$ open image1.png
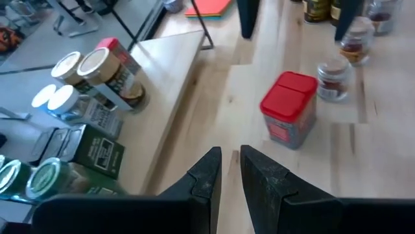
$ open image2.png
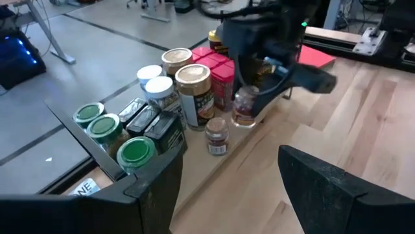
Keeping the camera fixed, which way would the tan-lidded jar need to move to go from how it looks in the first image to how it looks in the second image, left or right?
right
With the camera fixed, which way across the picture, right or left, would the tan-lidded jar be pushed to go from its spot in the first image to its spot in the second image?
right
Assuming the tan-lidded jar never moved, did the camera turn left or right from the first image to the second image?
left
